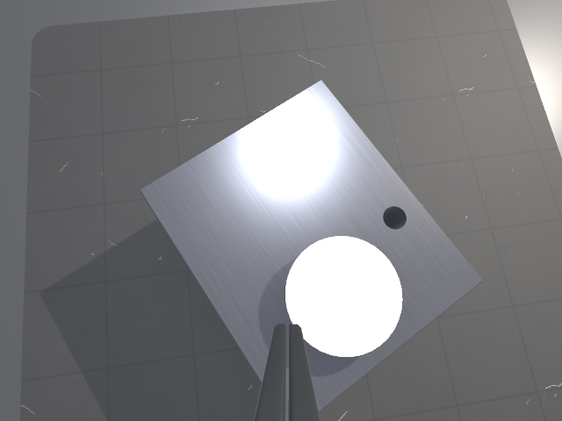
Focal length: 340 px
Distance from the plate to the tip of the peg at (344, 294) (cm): 0.9 cm
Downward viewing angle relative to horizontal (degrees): 76°
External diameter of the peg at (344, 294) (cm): 4.4 cm
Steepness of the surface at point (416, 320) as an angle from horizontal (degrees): 0°
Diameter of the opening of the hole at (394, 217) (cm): 1.0 cm
